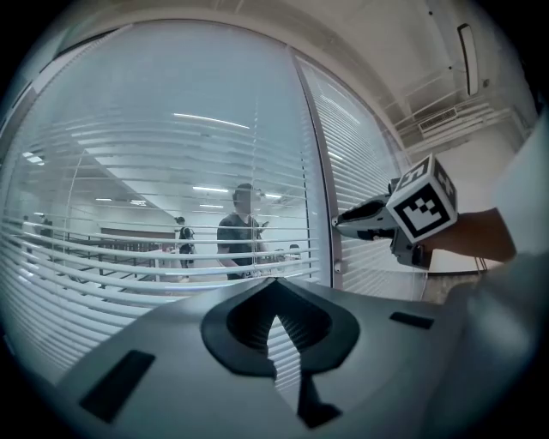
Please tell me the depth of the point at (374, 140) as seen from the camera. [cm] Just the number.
55.5
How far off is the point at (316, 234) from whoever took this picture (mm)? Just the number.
253
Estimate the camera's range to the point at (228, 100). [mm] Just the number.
201
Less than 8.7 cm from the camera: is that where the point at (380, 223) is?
No
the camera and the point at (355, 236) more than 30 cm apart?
No
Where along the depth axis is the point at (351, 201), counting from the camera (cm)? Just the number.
31.7
